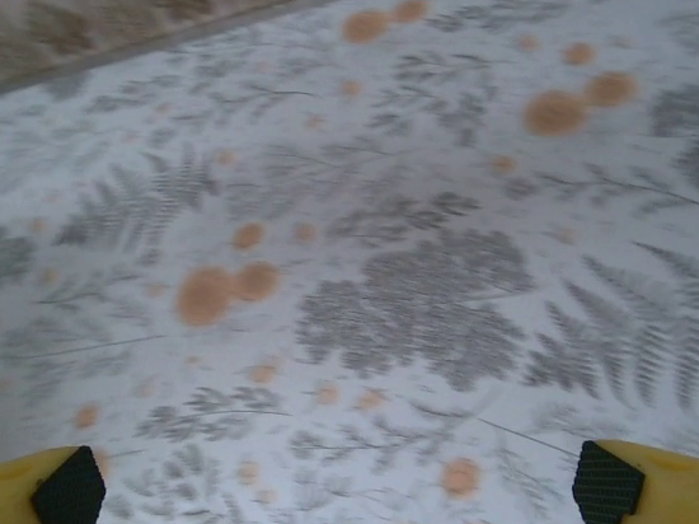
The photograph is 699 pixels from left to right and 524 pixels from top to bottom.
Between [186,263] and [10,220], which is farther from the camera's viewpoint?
[10,220]

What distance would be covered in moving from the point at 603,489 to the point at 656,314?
0.242 metres

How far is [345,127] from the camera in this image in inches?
15.54

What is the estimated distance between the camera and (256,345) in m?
0.338

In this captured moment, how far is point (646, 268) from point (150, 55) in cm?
47.0

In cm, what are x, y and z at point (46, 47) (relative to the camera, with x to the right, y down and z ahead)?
(-32.4, -22.9, 52.1)

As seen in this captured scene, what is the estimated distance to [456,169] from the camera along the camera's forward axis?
1.170 ft

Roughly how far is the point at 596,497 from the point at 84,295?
0.398 meters

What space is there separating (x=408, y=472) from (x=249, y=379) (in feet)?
0.390

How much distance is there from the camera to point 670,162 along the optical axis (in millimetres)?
322

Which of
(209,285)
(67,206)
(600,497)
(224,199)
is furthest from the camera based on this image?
(67,206)

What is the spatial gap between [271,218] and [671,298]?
0.873 feet

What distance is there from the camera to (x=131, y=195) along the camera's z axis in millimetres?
421

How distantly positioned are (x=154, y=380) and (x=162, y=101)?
0.262 meters

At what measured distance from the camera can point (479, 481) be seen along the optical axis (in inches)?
10.78

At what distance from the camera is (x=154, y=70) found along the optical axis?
1.569 feet

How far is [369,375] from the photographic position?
31.2 cm

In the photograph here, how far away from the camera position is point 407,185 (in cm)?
36.1

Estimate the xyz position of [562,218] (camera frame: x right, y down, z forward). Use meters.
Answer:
(0.137, -0.028, 0.324)

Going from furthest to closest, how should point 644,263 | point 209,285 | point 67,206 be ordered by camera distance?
point 67,206
point 209,285
point 644,263

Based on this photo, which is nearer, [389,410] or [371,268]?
[389,410]

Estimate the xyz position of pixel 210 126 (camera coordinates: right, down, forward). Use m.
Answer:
(-0.121, -0.117, 0.430)
